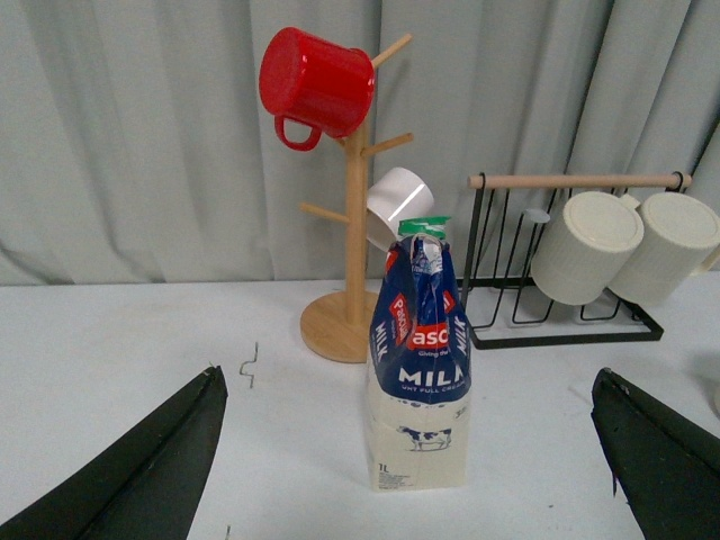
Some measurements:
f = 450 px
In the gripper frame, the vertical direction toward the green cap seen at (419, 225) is down.
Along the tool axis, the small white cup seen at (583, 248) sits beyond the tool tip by 11.5 inches.
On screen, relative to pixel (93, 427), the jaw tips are higher.
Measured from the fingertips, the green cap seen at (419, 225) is 7.4 inches away.
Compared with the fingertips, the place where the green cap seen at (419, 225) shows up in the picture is higher.
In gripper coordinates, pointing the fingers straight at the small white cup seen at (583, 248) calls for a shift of 7.7 inches right and 4.5 inches down.
